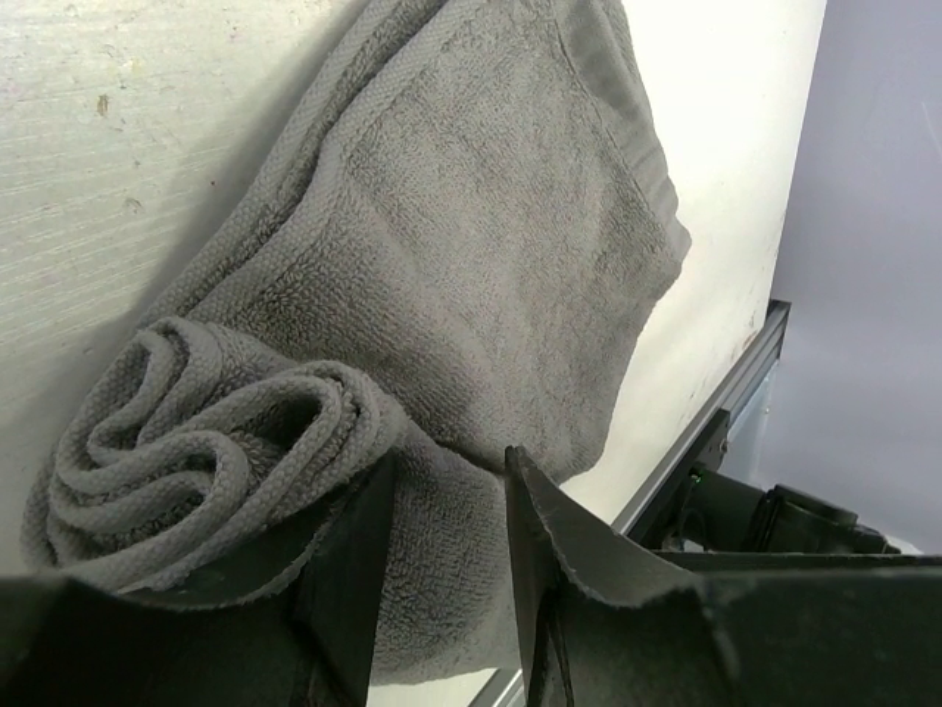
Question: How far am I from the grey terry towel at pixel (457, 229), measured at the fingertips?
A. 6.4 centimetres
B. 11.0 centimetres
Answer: A.

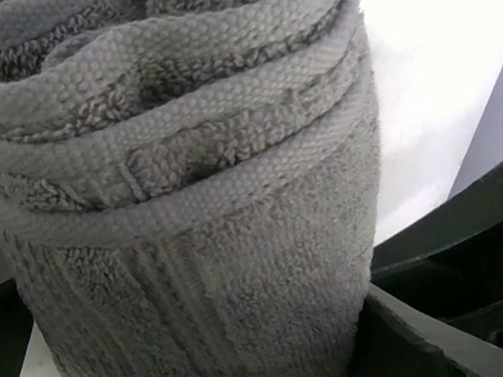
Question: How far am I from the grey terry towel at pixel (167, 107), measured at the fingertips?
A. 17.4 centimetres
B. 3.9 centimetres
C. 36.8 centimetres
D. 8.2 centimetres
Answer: D.

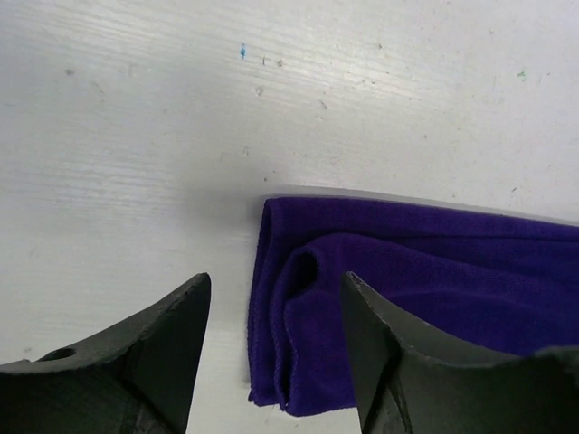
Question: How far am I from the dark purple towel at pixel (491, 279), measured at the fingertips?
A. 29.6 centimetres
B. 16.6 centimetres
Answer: B.

